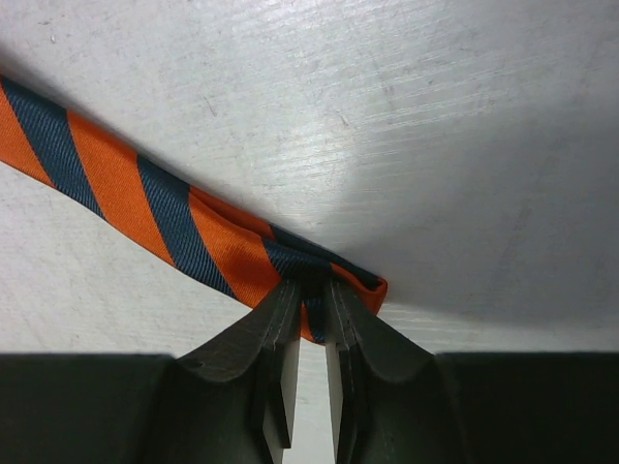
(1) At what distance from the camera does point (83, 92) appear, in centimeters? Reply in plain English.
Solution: The distance from the camera to point (83, 92) is 15.0 centimeters.
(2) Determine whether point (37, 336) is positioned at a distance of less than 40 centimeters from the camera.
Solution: yes
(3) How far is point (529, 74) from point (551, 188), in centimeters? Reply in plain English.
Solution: The Euclidean distance from point (529, 74) to point (551, 188) measures 3.1 centimeters.
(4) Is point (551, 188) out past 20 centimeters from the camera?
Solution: no
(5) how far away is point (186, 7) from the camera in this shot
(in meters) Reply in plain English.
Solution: The distance between the lens and point (186, 7) is 0.120 meters.
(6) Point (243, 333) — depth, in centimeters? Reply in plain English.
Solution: Relative to the camera, point (243, 333) sits at a depth of 9.1 centimeters.
